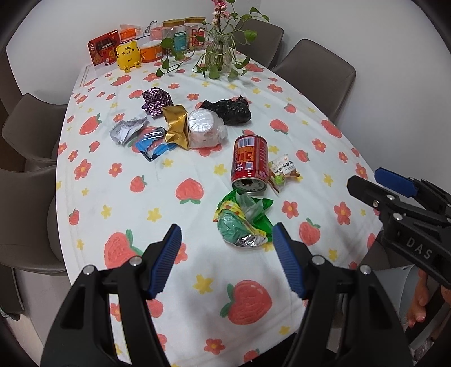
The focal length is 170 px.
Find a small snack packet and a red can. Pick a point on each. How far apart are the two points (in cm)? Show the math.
Small snack packet: at (121, 133), depth ≈ 33.0 cm
Red can: at (249, 176), depth ≈ 26.2 cm
Difference across the image ≈ 29.4 cm
Depth difference = 33.0 - 26.2 = 6.8 cm
Distance = √(difference across the image² + depth difference²) = √(29.4² + 6.8²) = 30.2 cm
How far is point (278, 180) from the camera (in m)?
0.31
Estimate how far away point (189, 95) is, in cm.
43.9
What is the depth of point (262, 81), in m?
0.52
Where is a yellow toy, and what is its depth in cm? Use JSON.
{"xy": [129, 54], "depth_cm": 46.8}
